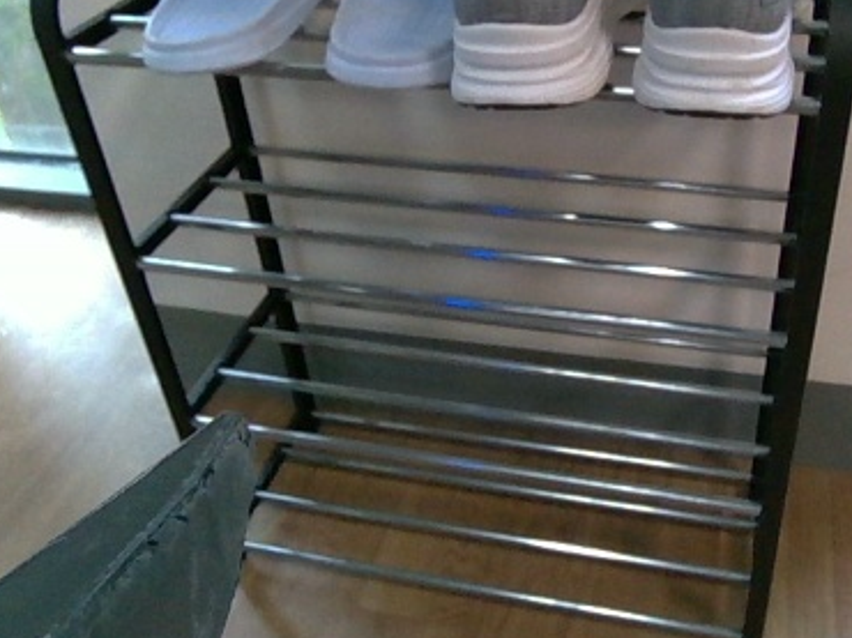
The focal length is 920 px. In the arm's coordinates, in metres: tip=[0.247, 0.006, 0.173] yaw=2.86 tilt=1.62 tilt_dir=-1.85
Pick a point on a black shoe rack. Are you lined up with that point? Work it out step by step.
Black shoe rack: at (816, 249)
Spot straight below the gripper: below the image
Offset right in the image ~ 0.130 m
Offset up in the image ~ 0.380 m
Image right, in the arm's axes = (cos(yaw), sin(yaw)) = (cos(2.86), sin(2.86)) = (-0.961, 0.278)
Image up, in the arm's axes = (-sin(yaw), cos(yaw)) = (-0.278, -0.961)
Move = offset right * image right + offset up * image up = 0.130 * (-0.961, 0.278) + 0.380 * (-0.278, -0.961) = (-0.231, -0.329) m
Target = tip + move = (0.247, 0.006) + (-0.231, -0.329) = (0.016, -0.323) m
Length of the move = sqrt((-0.231)**2 + (-0.329)**2) = 0.402 m
Lined up (within 0.02 m)? 0.402 >= 0.02, so no
